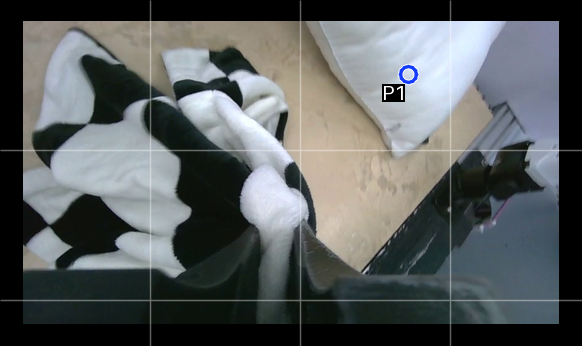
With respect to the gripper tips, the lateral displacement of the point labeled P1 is 17.5 cm right.
